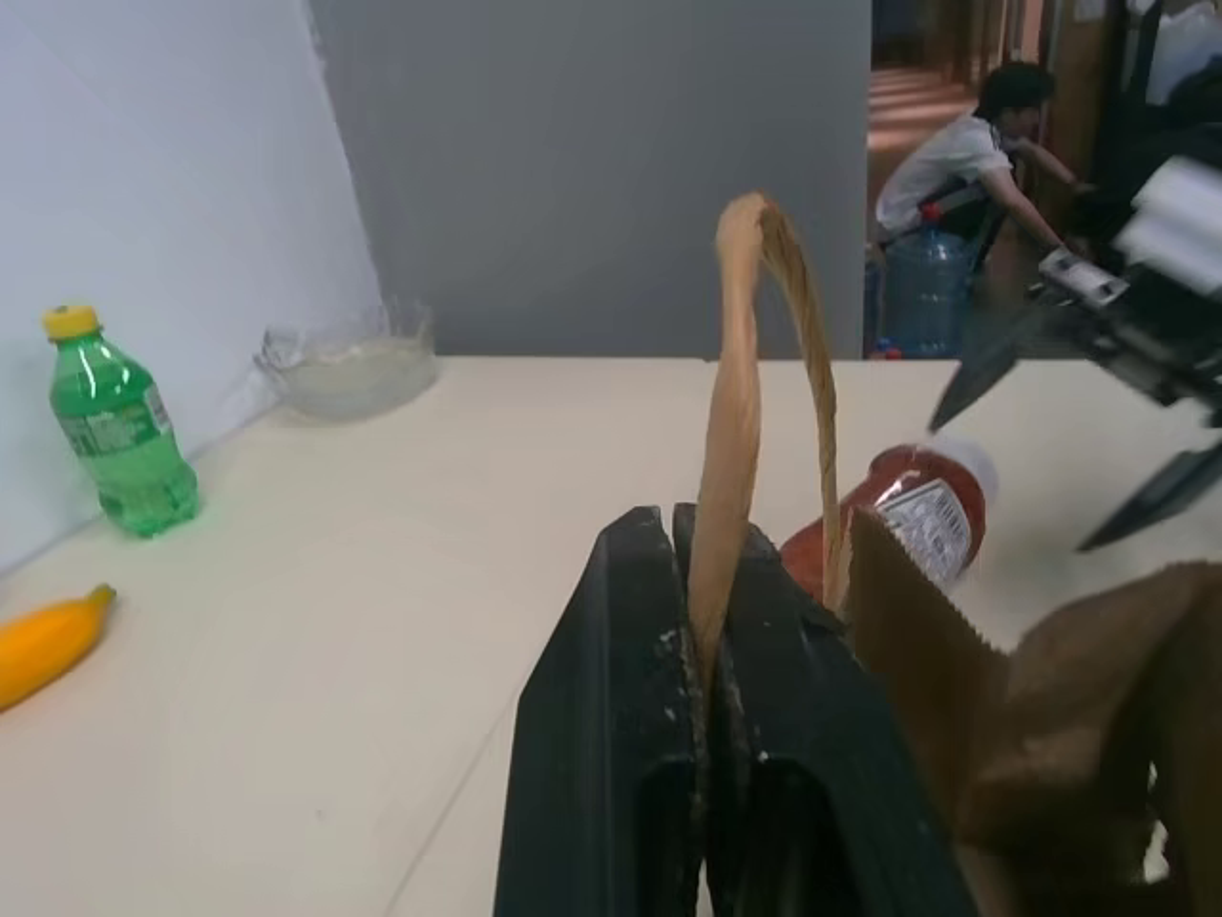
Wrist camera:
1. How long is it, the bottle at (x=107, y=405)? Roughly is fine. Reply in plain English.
Along its longest axis, the bottle at (x=107, y=405) measures 16 cm.
